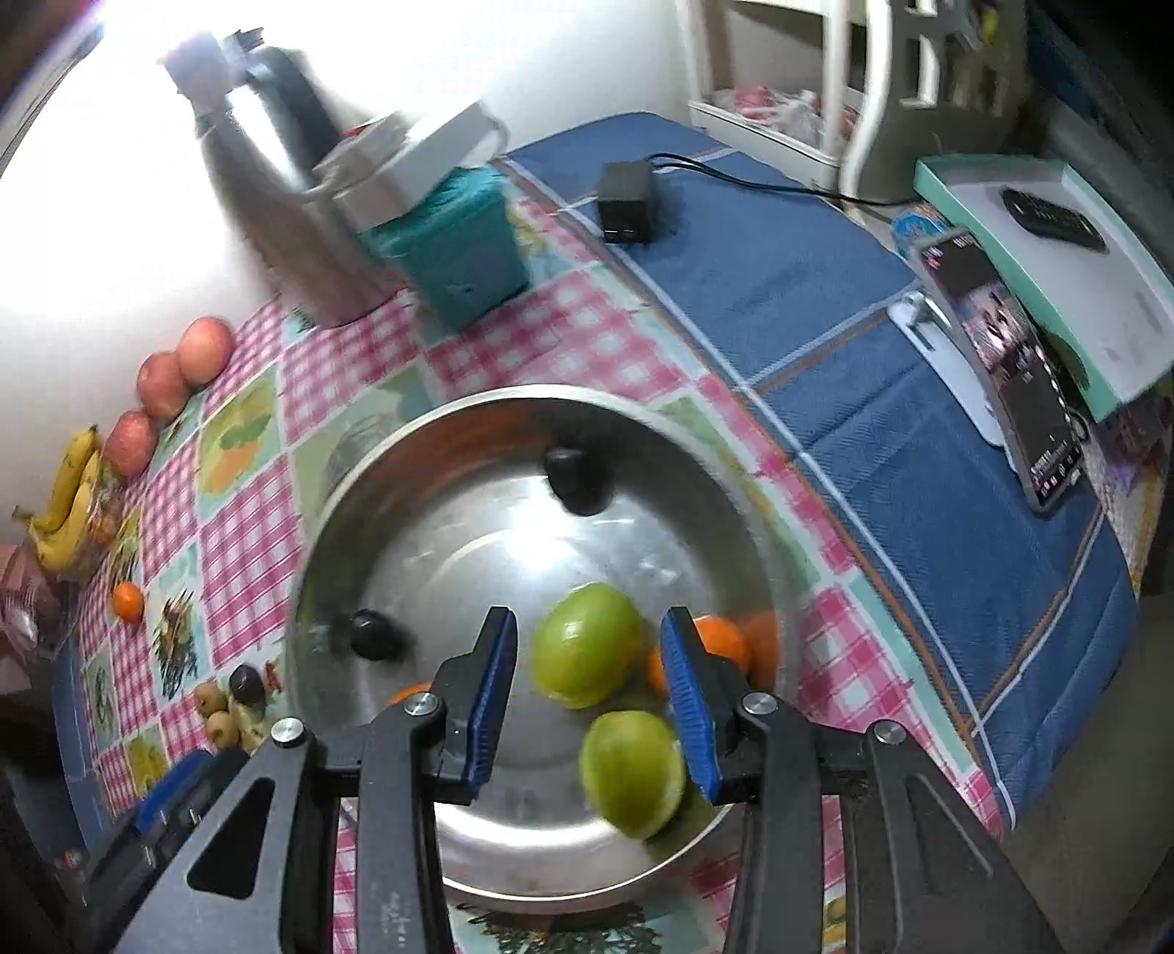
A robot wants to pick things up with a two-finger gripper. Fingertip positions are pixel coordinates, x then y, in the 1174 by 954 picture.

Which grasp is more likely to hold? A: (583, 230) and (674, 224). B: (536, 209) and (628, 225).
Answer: A

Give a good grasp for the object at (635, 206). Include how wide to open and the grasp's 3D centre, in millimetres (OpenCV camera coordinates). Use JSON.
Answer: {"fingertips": [[591, 210], [673, 209]], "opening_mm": 62, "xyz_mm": [35, -218, 280]}

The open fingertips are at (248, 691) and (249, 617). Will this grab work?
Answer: No

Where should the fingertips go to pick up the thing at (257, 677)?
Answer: [[252, 649], [255, 724]]

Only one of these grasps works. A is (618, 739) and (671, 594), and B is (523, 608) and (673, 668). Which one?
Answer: B

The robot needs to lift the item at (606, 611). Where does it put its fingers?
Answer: [[533, 612], [656, 682]]

